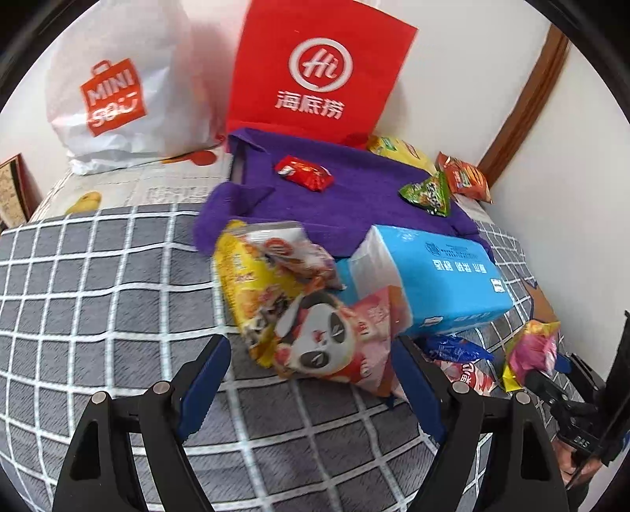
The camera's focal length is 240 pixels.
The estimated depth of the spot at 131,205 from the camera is 8 in.
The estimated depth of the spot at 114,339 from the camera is 5 in.
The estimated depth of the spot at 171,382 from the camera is 3 in.
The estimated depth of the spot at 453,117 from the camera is 16 in.
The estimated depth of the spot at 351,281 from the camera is 8 in.
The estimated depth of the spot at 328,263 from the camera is 6 in.
